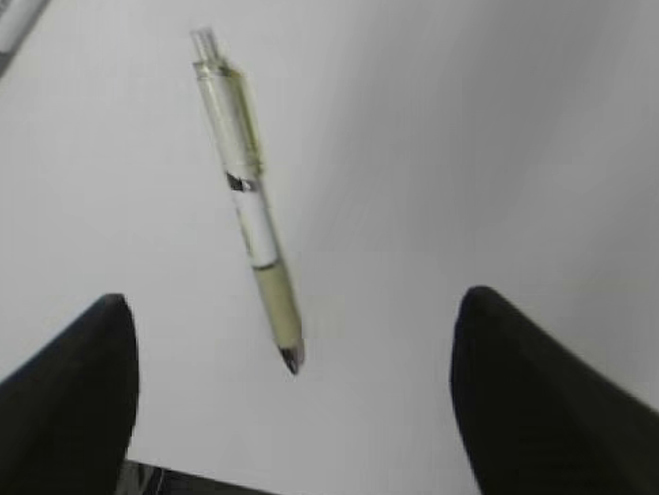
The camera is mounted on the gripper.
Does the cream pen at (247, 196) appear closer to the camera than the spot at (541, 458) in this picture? No.
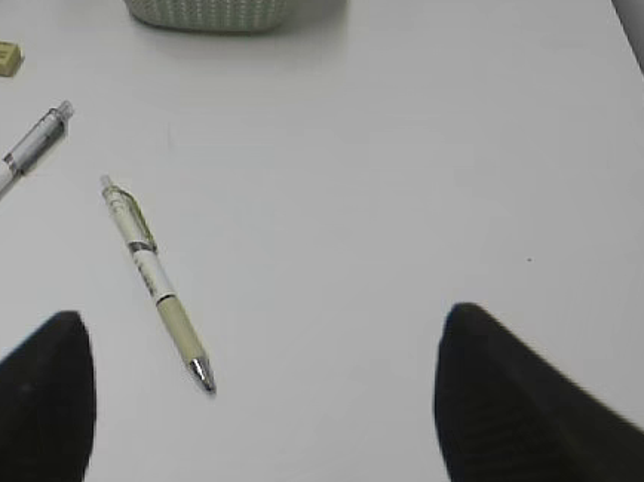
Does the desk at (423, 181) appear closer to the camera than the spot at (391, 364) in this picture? No.
